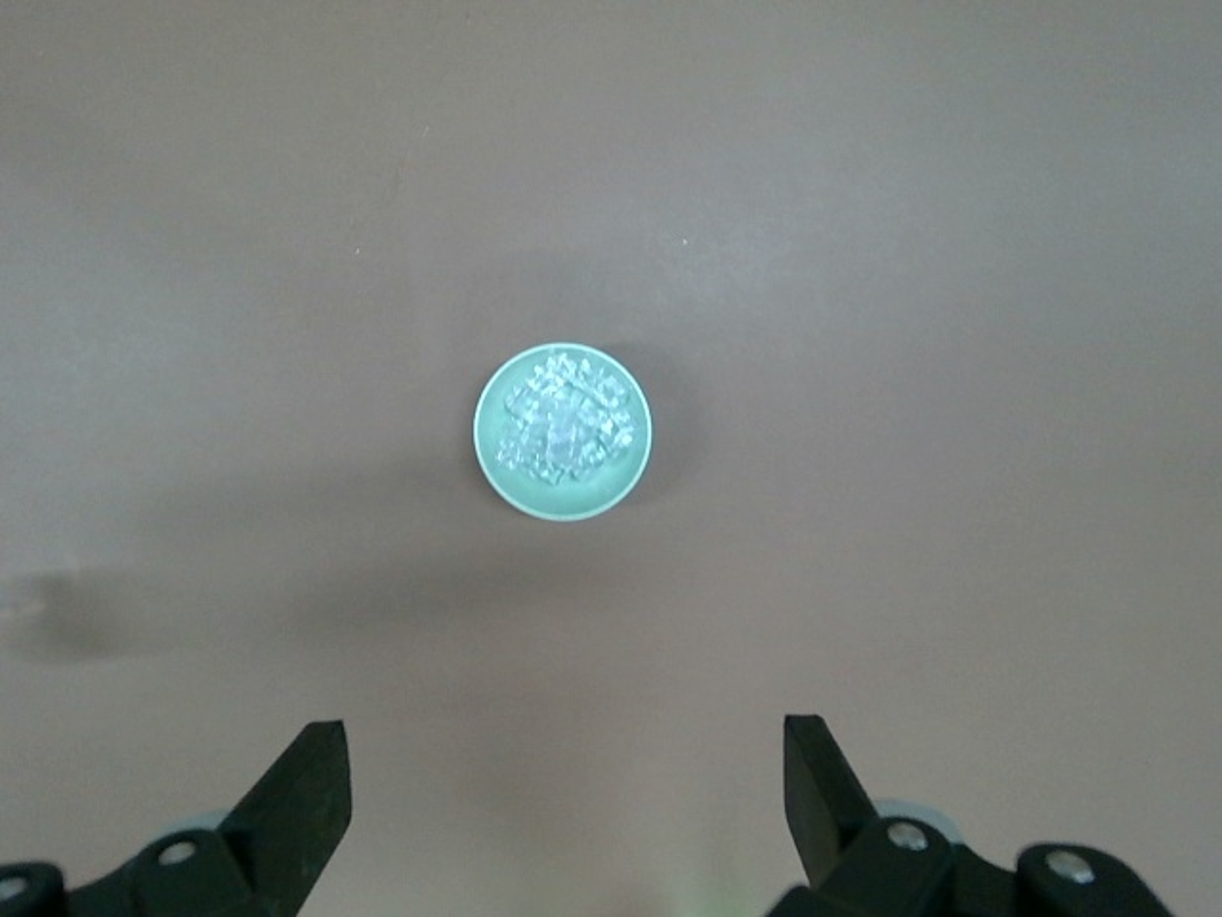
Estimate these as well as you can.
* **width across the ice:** 11 cm
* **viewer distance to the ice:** 58 cm
